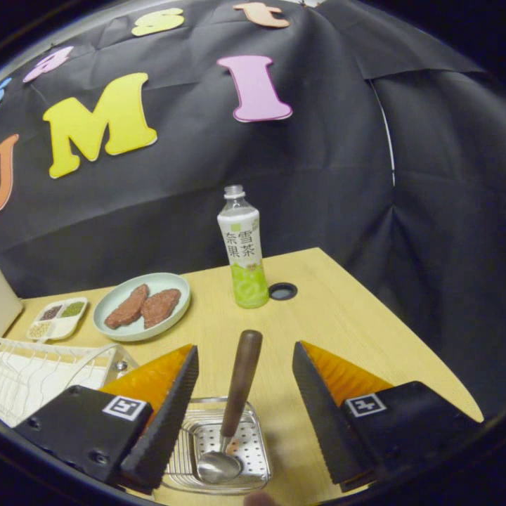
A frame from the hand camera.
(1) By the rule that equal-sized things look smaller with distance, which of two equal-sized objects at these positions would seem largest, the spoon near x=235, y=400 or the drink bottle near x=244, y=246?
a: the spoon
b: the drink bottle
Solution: a
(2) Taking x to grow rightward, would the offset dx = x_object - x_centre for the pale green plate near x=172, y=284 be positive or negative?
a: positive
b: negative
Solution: b
